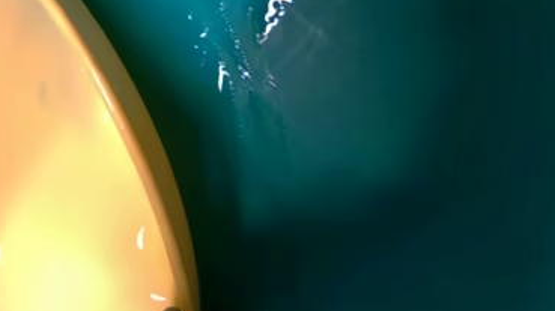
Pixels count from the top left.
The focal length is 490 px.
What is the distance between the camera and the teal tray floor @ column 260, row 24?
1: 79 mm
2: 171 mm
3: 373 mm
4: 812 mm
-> 1
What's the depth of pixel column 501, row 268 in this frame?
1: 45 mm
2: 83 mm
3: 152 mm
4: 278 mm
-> 2
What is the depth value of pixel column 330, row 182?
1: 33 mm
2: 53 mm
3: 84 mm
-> 3
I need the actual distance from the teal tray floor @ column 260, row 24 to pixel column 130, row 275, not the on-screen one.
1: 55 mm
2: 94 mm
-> 1
